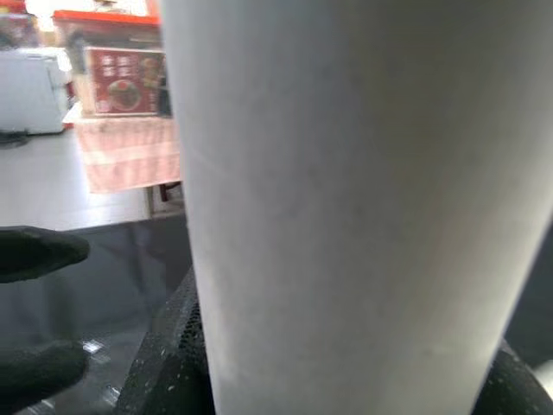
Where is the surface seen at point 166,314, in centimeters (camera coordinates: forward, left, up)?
(7.1, 2.2, -2.2)

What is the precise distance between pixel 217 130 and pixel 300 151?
0.039ft

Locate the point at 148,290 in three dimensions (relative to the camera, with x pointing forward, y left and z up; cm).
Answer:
(37.2, 13.6, -9.2)

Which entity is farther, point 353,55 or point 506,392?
point 506,392

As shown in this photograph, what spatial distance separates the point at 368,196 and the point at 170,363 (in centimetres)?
4.6

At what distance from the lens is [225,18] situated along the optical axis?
0.04 metres

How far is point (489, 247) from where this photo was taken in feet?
0.15

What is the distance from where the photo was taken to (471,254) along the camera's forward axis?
0.154 ft

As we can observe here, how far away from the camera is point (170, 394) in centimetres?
5.9

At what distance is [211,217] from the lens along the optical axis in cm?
5.3

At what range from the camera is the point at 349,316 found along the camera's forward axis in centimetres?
5.1

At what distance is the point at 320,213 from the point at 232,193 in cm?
1.2

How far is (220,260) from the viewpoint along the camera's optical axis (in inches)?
2.14

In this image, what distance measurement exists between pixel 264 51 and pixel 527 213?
0.04 m

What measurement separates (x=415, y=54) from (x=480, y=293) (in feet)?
0.12

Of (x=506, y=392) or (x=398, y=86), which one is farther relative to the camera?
(x=506, y=392)

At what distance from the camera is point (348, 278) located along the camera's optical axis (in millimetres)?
48

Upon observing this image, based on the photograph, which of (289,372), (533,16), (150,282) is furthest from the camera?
(150,282)

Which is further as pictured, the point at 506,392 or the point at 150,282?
the point at 150,282

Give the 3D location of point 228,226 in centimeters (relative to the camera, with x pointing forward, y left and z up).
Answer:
(5.1, 0.7, -0.3)

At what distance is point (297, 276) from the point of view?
49 mm

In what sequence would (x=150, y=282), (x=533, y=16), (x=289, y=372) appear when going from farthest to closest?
1. (x=150, y=282)
2. (x=289, y=372)
3. (x=533, y=16)
